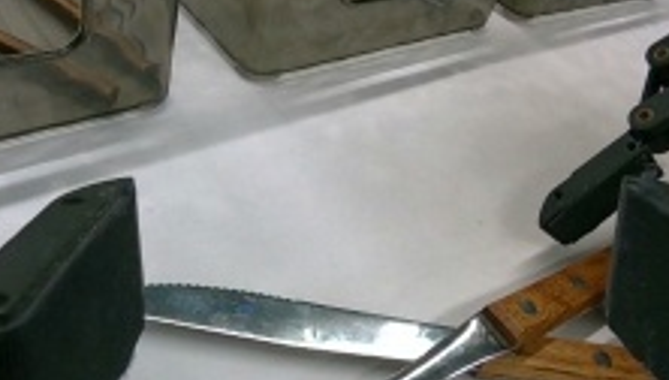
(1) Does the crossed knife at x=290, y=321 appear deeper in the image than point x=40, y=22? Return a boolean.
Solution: false
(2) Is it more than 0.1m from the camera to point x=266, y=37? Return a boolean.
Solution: true
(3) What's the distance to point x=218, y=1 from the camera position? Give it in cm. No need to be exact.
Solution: 26cm
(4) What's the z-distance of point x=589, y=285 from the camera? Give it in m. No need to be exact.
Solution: 0.20m
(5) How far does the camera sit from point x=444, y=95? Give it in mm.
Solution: 287mm
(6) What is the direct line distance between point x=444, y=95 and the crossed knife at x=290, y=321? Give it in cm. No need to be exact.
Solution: 15cm
